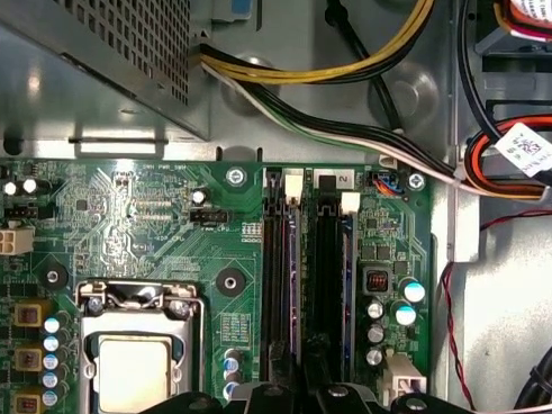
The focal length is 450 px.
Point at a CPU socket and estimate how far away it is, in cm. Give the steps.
Location: (142, 372)
Opposite edges: (79, 358), (203, 355)
Size in the image = √((203 − 79)² + (358 − 355)²) = 124 px
True size ≈ 5.0 cm
Depth = focal length × true size / size in the image = 450 × 5.0 / 124 = 18.1 cm
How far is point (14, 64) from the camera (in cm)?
7.4
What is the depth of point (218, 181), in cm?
18.4
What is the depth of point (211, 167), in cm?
18.4
